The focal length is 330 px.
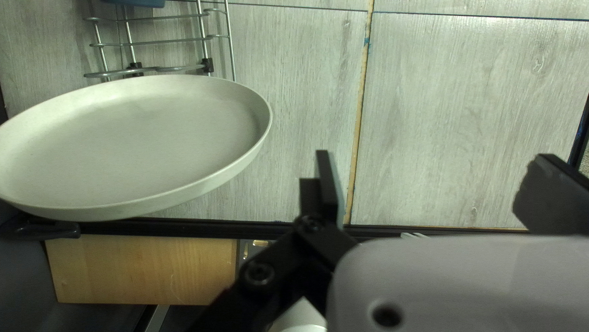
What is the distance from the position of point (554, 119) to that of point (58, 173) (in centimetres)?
59.2

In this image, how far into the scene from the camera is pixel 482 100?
443 millimetres

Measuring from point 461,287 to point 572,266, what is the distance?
27 millimetres

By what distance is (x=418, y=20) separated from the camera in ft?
1.342

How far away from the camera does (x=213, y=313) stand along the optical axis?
0.287 feet

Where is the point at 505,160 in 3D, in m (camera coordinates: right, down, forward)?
(0.304, -0.008, 0.472)

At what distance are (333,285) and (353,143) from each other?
397 millimetres

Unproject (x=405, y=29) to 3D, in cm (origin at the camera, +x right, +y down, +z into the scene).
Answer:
(14.1, -17.0, 41.2)

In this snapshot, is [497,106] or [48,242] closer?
[497,106]

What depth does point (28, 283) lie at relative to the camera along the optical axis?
1.582ft

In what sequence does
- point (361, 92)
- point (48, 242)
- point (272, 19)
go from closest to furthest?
1. point (272, 19)
2. point (361, 92)
3. point (48, 242)

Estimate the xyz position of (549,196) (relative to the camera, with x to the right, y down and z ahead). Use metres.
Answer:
(0.102, 0.012, 0.131)

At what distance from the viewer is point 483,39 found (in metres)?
0.418

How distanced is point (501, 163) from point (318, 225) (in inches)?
18.48

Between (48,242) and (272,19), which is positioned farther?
(48,242)

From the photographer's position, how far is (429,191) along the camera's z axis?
19.08 inches

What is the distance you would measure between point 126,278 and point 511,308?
57.0 centimetres

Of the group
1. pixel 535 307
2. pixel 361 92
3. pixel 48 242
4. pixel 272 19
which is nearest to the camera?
pixel 535 307

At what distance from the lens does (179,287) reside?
0.531 meters

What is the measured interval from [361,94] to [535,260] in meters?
0.385

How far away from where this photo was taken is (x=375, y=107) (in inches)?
17.43

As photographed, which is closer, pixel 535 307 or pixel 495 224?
pixel 535 307

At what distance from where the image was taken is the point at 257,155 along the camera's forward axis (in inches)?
18.21
